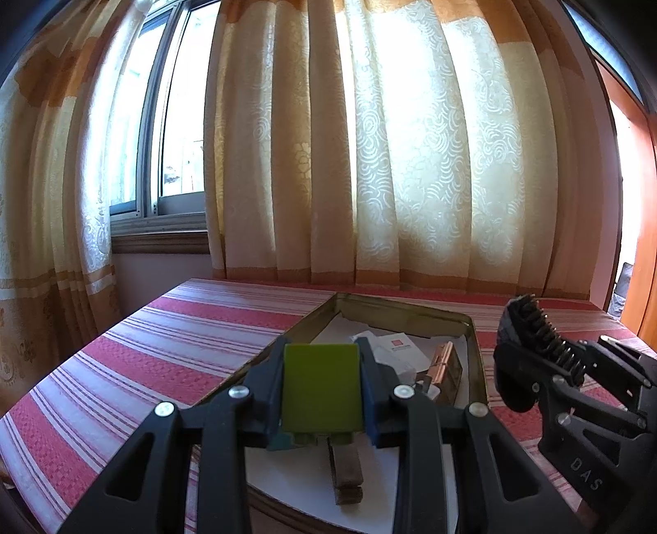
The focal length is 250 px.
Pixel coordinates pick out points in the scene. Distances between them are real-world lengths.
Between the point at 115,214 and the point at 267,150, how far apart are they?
685mm

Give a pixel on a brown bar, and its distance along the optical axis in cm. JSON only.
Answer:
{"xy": [347, 473], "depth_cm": 12.1}

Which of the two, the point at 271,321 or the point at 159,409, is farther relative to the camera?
the point at 271,321

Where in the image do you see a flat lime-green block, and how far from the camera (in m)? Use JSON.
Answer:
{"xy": [321, 392], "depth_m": 0.091}

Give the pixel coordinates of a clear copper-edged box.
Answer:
(450, 365)

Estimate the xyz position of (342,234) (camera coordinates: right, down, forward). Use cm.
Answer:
(4.1, -9.1, 48.5)

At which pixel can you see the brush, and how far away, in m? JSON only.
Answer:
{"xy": [530, 325], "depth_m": 0.101}

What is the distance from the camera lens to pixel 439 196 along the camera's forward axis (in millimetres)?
435

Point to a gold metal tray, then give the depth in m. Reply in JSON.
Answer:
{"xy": [474, 341], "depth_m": 0.238}

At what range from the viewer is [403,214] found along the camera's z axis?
0.488 meters

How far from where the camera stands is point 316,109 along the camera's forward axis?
1.279 feet

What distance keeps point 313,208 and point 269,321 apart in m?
0.231

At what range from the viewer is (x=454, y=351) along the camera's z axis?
227mm

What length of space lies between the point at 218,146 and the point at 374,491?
23.98 inches

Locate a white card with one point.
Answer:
(396,347)

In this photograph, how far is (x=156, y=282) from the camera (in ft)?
2.097

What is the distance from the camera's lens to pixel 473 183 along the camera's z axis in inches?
16.99

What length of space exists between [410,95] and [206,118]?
0.435 meters

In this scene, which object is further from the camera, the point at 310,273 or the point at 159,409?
the point at 310,273

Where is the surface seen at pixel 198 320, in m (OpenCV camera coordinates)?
(-0.196, 0.063, 0.363)

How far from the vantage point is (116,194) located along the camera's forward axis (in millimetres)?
649

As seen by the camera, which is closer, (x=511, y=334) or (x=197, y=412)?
(x=197, y=412)

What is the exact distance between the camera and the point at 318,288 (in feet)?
1.676
